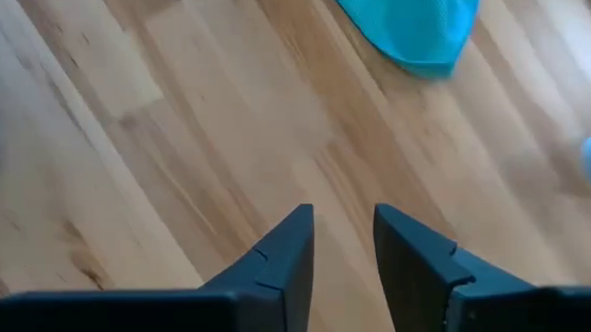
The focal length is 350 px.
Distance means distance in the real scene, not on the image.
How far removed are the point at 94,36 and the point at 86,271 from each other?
0.493 feet

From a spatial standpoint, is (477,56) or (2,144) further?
(477,56)

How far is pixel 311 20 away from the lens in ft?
0.820

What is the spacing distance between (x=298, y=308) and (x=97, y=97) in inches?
8.43

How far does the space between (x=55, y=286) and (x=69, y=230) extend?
34 mm

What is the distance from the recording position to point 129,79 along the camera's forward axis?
0.762 feet

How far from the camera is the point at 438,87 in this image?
25.8 cm

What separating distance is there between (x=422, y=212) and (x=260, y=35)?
17.3cm

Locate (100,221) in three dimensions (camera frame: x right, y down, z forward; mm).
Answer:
(-121, 35, 224)

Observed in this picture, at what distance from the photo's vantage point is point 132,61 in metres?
0.233

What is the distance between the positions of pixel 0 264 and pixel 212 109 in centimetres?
15.5

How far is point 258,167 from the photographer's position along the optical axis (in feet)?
0.781

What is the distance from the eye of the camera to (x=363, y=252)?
0.243 metres

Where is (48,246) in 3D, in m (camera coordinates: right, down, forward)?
(-0.150, 0.049, 0.220)

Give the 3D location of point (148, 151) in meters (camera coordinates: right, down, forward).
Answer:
(-0.095, -0.009, 0.231)

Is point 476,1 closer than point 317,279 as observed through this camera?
No

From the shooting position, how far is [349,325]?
238 millimetres

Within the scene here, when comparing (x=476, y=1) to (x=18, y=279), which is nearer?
(x=18, y=279)

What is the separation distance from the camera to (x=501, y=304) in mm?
45

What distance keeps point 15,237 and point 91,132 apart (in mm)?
76

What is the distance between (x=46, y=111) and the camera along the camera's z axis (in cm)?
22.5
